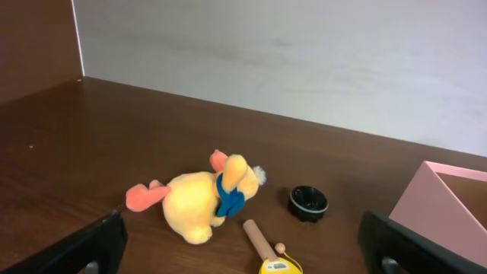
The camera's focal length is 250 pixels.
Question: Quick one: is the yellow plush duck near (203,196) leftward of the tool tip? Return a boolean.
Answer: true

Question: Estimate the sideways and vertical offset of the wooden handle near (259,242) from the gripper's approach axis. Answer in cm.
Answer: right: 1.8, then down: 15.6

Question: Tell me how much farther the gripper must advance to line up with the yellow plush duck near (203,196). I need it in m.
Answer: 0.140

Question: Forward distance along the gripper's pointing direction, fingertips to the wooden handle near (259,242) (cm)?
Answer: 12.7

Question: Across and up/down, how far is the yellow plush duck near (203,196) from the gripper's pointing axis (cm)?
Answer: left: 4.4, then down: 10.2

